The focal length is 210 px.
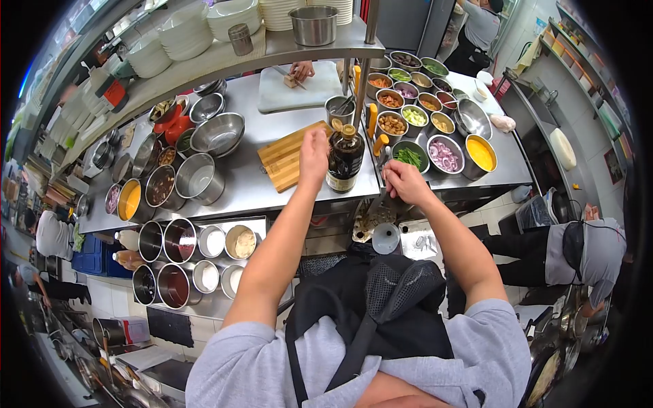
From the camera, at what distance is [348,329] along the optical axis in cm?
22.2

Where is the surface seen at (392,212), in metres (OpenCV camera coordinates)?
(0.425, 0.038, 1.205)

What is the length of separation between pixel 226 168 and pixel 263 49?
0.497 m

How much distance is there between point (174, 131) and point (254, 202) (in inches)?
21.59

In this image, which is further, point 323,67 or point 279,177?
point 323,67

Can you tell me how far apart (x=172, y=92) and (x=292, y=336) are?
2.832 ft

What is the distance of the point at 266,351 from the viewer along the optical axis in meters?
0.191

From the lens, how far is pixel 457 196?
4.965 ft

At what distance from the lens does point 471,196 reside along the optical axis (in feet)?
5.013

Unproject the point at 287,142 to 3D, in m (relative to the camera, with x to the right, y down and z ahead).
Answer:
(-0.132, -0.246, 0.766)

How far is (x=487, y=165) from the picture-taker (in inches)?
26.11

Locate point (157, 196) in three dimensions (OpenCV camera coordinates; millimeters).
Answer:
(-658, -40, 644)

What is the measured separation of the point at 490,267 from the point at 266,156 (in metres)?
0.768

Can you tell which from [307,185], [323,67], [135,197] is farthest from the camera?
[323,67]

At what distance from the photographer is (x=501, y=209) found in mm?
1657

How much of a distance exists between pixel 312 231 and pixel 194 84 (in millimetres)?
1235

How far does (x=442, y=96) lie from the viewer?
0.822m

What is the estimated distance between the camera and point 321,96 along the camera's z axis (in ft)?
2.782

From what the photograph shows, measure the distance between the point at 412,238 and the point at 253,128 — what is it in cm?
105.9

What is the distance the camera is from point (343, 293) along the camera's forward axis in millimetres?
345

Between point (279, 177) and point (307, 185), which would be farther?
point (279, 177)

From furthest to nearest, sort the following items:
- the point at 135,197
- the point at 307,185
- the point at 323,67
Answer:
the point at 323,67
the point at 135,197
the point at 307,185

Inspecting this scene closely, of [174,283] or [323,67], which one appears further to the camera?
[323,67]
